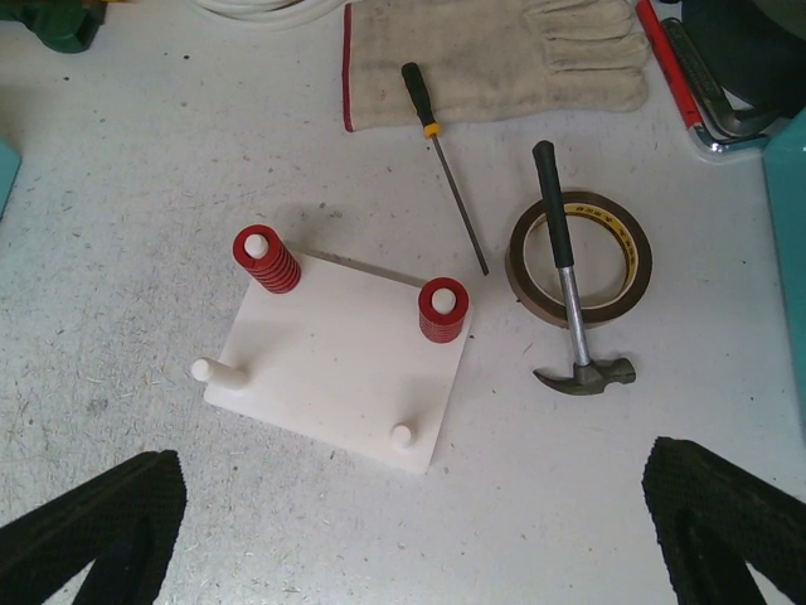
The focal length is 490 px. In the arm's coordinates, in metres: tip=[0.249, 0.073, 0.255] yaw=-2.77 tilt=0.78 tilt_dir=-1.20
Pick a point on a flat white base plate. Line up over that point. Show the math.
Flat white base plate: at (341, 366)
Where the gripper would land: (410, 462)
Offset right in the picture ≈ -0.047 m
Offset up in the picture ≈ 0.062 m
Picture right, in the arm's axes = (cos(yaw), sin(yaw)) = (cos(-2.77), sin(-2.77)) = (-0.932, -0.363)
Picture up, in the arm's axes = (-sin(yaw), cos(yaw)) = (0.363, -0.932)
Move = offset right × picture right + offset up × picture up = -0.047 × (-0.932, -0.363) + 0.062 × (0.363, -0.932) = (0.066, -0.041) m
Goal = tip + move = (0.249, 0.073) + (0.066, -0.041) = (0.315, 0.032) m
Length of the move = √(0.066² + (-0.041)²) = 0.078 m
Lined up already (within 0.02 m)? 0.078 ≥ 0.02, so no
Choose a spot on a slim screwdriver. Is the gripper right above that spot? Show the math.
Slim screwdriver: at (421, 97)
Where the gripper would land: (410, 462)
Offset right in the picture ≈ 0.010 m
Offset up in the picture ≈ 0.265 m
Picture right, in the arm's axes = (cos(yaw), sin(yaw)) = (cos(-2.77), sin(-2.77)) = (-0.932, -0.363)
Picture up, in the arm's axes = (-sin(yaw), cos(yaw)) = (0.363, -0.932)
Move = offset right × picture right + offset up × picture up = 0.010 × (-0.932, -0.363) + 0.265 × (0.363, -0.932) = (0.087, -0.251) m
Goal = tip + move = (0.249, 0.073) + (0.087, -0.251) = (0.336, -0.178) m
Length of the move = √(0.087² + (-0.251)²) = 0.266 m
Lined up (within 0.02 m)? 0.266 ≥ 0.02, so no
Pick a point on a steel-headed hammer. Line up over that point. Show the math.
Steel-headed hammer: at (567, 279)
Where the gripper would land: (410, 462)
Offset right in the picture ≈ 0.103 m
Offset up in the picture ≈ 0.112 m
Picture right, in the arm's axes = (cos(yaw), sin(yaw)) = (cos(-2.77), sin(-2.77)) = (-0.932, -0.363)
Picture up, in the arm's axes = (-sin(yaw), cos(yaw)) = (0.363, -0.932)
Move = offset right × picture right + offset up × picture up = 0.103 × (-0.932, -0.363) + 0.112 × (0.363, -0.932) = (-0.055, -0.142) m
Goal = tip + move = (0.249, 0.073) + (-0.055, -0.142) = (0.194, -0.069) m
Length of the move = √((-0.055)² + (-0.142)²) = 0.152 m
Lined up already (within 0.02 m)? 0.152 ≥ 0.02, so no
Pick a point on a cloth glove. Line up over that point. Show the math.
Cloth glove: at (504, 57)
Where the gripper would land: (410, 462)
Offset right in the picture ≈ 0.077 m
Offset up in the picture ≈ 0.307 m
Picture right, in the arm's axes = (cos(yaw), sin(yaw)) = (cos(-2.77), sin(-2.77)) = (-0.932, -0.363)
Picture up, in the arm's axes = (-sin(yaw), cos(yaw)) = (0.363, -0.932)
Move = offset right × picture right + offset up × picture up = 0.077 × (-0.932, -0.363) + 0.307 × (0.363, -0.932) = (0.040, -0.314) m
Goal = tip + move = (0.249, 0.073) + (0.040, -0.314) = (0.289, -0.241) m
Length of the move = √(0.040² + (-0.314)²) = 0.317 m
Lined up already (within 0.02 m)? 0.317 ≥ 0.02, so no
